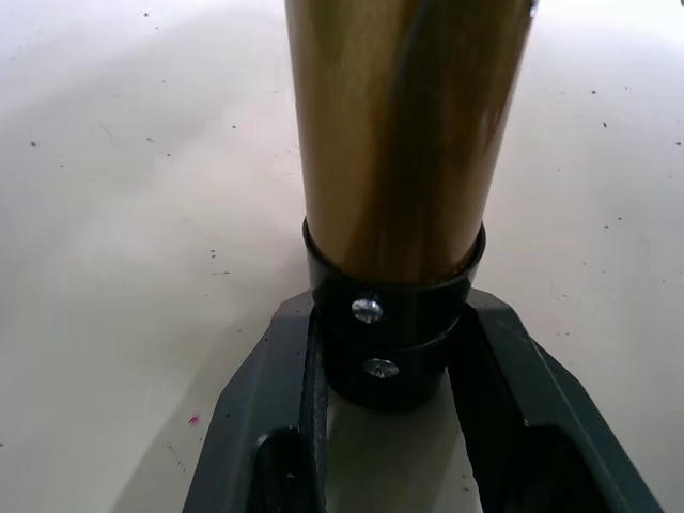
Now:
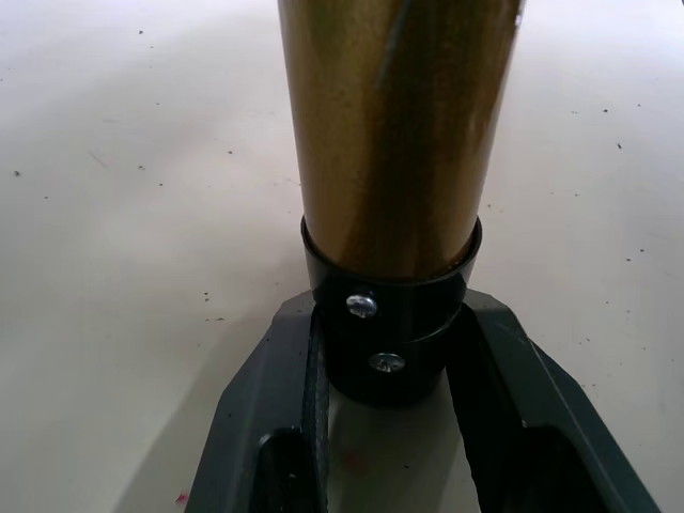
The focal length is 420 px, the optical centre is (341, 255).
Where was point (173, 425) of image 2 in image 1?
[172, 419]
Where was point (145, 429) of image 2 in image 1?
[144, 422]
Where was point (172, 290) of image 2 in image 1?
[171, 282]
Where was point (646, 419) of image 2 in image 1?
[645, 414]
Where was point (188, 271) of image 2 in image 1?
[187, 264]
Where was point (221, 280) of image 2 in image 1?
[220, 273]
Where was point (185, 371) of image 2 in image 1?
[184, 364]
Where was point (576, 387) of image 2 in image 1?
[579, 384]
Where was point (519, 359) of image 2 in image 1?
on the gripper
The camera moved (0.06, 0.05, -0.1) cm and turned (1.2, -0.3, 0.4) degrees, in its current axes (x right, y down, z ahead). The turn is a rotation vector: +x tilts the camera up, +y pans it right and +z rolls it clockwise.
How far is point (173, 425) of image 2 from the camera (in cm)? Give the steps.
Same point in image 1: (172, 419)
Lens distortion: small
Without the rotation = (172, 419) rotated by (-1.2, 0.3, -0.4) degrees = (174, 430)
Shift in y = 430 - 425 = 5 px, too small to triangulate
Depth by eye ≈ 9.5 cm
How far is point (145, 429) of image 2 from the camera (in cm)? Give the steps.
Same point in image 1: (144, 422)
Lens distortion: small
Without the rotation = (144, 422) rotated by (-1.2, 0.3, -0.4) degrees = (146, 433)
Shift in y = 433 - 429 = 4 px, too small to triangulate
Depth by eye ≈ 9.4 cm
